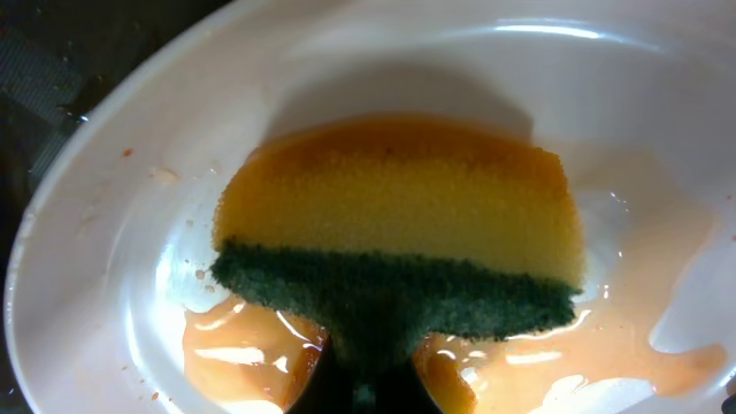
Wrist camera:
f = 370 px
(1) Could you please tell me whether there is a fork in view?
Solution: No, there is no fork in view.
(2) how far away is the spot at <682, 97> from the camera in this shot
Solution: 0.069 m, roughly.
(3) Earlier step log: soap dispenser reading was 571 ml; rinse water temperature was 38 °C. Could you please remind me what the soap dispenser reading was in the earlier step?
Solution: The soap dispenser reading was 571 ml.
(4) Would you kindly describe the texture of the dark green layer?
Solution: Rough and fibrous
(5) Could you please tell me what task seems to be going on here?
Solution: Washing a dirty dish
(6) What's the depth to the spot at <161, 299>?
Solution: I'd say 0.090 m.
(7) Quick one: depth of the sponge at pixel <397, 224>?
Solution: Approximately 0.072 m.
